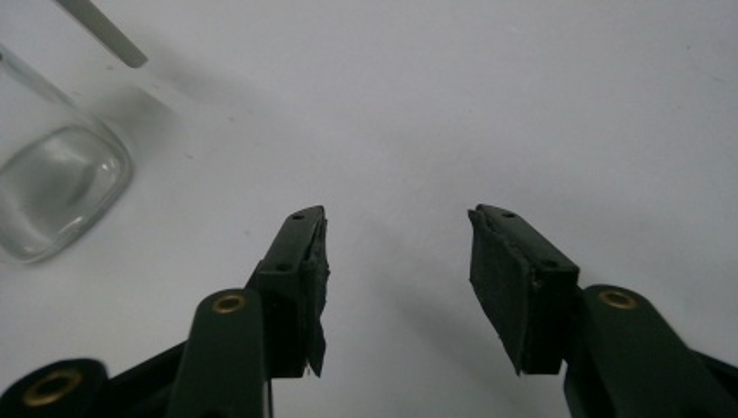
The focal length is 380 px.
How far away from the viewer does the spot at 382,54 sit?
Approx. 20.0 centimetres.

Looking at this photo, what's the depth of the spot at 462,316?
Approx. 14.6 centimetres.

please estimate depth for the spot at 436,216
Approx. 16.3 centimetres.

What's the camera's distance to the spot at 615,251?
Approx. 15.1 centimetres.

Identify the one closer to the camera: the spot at 526,176 or the spot at 444,53.
The spot at 526,176.

Camera-to-spot at 23,199 range?
Approx. 19.0 centimetres.

